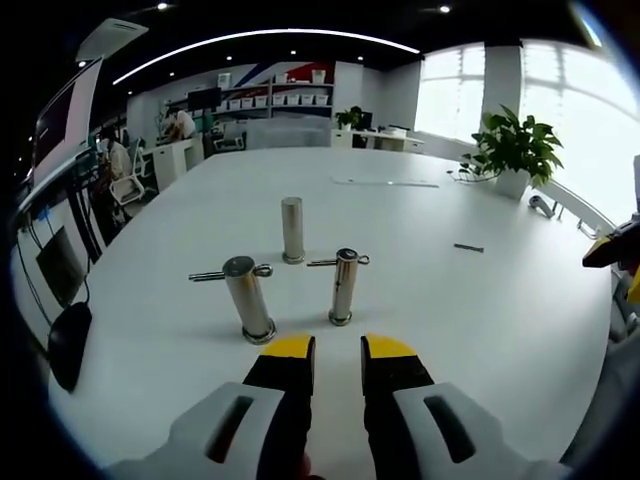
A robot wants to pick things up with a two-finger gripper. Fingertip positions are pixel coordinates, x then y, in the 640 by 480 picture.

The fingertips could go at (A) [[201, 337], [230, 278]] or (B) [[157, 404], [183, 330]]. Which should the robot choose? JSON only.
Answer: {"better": "A", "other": "misses"}

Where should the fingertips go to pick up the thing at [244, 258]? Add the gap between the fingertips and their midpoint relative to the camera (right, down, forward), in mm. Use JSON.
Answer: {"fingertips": [[189, 301], [293, 305]], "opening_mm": 75, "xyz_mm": [-63, 39, 121]}

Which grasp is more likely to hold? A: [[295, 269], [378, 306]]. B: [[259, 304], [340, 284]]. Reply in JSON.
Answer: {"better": "A", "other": "finger_hits_object"}

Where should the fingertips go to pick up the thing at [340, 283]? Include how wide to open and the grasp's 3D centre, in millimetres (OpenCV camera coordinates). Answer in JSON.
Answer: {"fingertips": [[299, 299], [375, 279]], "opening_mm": 58, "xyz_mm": [4, 31, 143]}

